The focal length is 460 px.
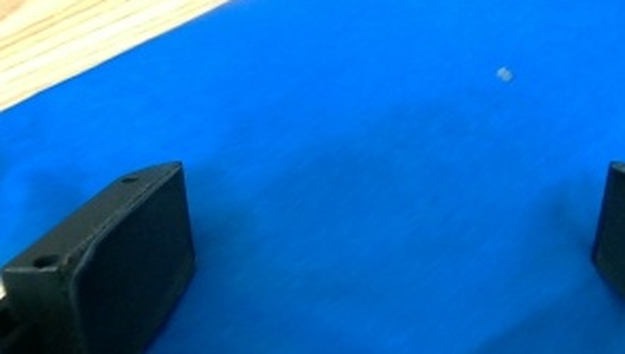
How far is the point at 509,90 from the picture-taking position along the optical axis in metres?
0.103

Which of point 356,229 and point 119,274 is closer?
point 119,274

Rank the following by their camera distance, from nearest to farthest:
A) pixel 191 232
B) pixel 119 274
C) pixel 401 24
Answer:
pixel 119 274 < pixel 191 232 < pixel 401 24

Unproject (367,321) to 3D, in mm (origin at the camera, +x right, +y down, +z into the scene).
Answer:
(10, 26, 82)

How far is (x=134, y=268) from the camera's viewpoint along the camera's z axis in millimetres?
71

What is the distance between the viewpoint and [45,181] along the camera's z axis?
100mm

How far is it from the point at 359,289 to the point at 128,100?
0.222 feet

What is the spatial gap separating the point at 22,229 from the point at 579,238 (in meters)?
0.111

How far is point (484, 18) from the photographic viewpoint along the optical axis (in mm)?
113

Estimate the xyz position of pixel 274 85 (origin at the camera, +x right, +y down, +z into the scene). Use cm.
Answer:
(-0.9, -2.1, 10.7)

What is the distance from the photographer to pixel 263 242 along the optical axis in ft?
0.298

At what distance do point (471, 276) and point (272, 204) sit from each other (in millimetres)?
41

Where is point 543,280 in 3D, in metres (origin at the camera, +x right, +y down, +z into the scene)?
(0.043, 0.019, 0.083)

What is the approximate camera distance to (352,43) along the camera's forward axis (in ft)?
0.363

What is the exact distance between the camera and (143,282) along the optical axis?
0.074 meters

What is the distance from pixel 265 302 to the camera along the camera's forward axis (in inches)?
3.36

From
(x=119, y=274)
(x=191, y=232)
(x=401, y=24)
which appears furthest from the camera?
(x=401, y=24)

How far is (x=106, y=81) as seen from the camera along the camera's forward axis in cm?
11.7

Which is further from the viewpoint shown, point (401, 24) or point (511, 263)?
point (401, 24)

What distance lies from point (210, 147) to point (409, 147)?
43 millimetres

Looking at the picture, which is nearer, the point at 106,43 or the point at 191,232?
the point at 191,232

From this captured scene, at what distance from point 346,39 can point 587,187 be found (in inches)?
2.52
